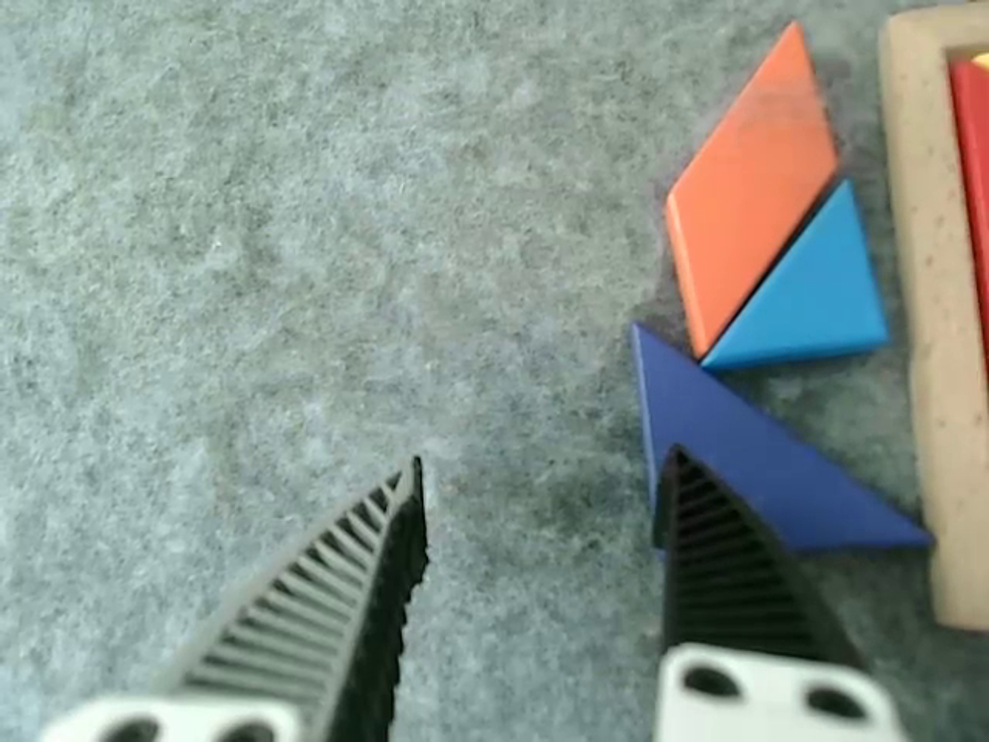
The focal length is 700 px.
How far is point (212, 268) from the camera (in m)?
0.183
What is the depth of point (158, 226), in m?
0.190
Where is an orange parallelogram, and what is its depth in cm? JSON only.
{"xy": [753, 186], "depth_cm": 14.5}
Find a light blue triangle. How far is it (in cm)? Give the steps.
Position in the image: (812, 294)
Endpoints: (771, 270), (873, 348)
Size in pixels = sqrt((873 - 771)**2 + (348 - 270)**2) = 128 px
Actual size ~ 2.4 cm
Distance = focal length * actual size / size in pixels = 700 * 2.4 / 128 = 13.1 cm
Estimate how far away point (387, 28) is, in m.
0.185
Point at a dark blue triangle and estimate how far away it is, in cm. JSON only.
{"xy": [756, 456], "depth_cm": 13.2}
